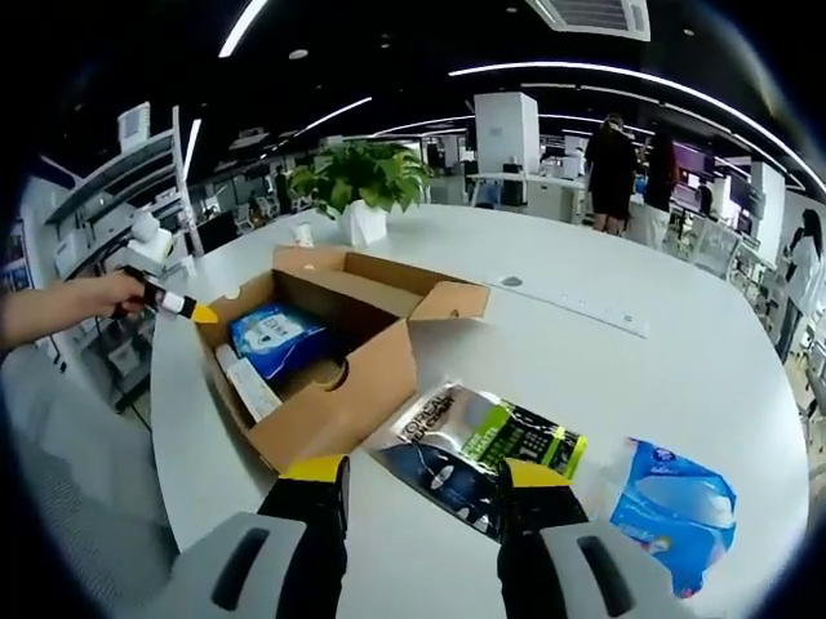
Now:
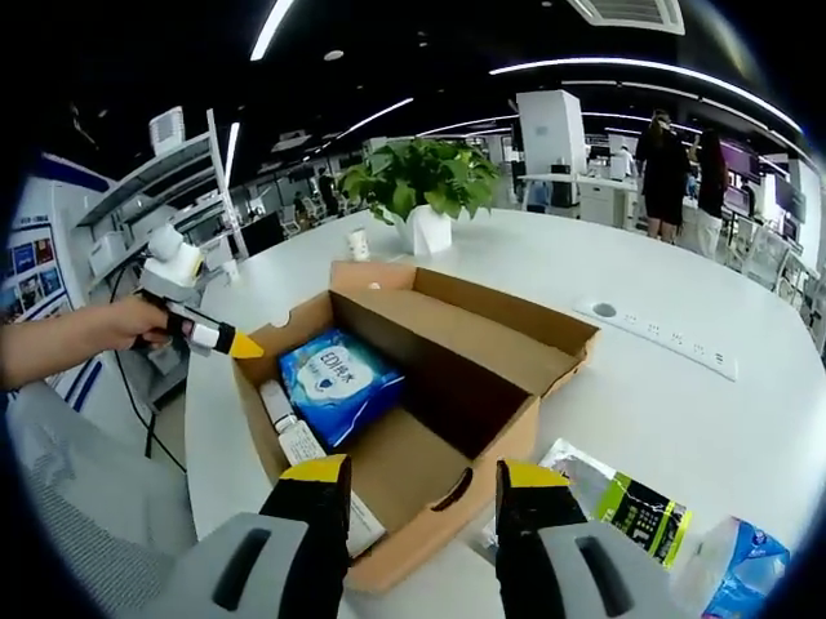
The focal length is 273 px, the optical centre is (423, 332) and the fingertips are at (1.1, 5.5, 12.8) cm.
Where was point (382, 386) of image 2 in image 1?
[307, 335]
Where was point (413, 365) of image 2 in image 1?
[331, 318]
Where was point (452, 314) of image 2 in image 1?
[374, 285]
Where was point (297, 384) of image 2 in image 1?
[244, 343]
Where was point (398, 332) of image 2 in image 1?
[320, 292]
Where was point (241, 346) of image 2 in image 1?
[201, 313]
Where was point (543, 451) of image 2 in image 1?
[434, 382]
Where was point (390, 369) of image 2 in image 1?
[315, 324]
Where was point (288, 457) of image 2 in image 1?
[234, 384]
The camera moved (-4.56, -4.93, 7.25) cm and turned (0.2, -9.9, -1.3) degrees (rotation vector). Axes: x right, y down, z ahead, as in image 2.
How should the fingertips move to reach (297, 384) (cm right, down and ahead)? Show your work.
Same point in image 1: (244, 343)
Lens distortion: too large to triangulate
Depth by eye: about 28.2 cm
Right of the camera: about -14.3 cm
Down from the camera: about 6.0 cm
Offset = (right, down, depth) - fingertips = (-14.3, 6.0, 28.2) - (1.1, 5.5, 12.8) = (-15.4, 0.5, 15.4) cm
Between the fingers? no
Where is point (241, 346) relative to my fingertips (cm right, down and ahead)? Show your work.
Same point in image 1: (201, 313)
Lens distortion: too large to triangulate
Depth by eye: about 26.9 cm
Right of the camera: about -21.3 cm
Down from the camera: about 1.7 cm
Offset = (right, down, depth) - fingertips = (-21.3, 1.7, 26.9) - (1.1, 5.5, 12.8) = (-22.4, -3.8, 14.1) cm
Between the fingers? no
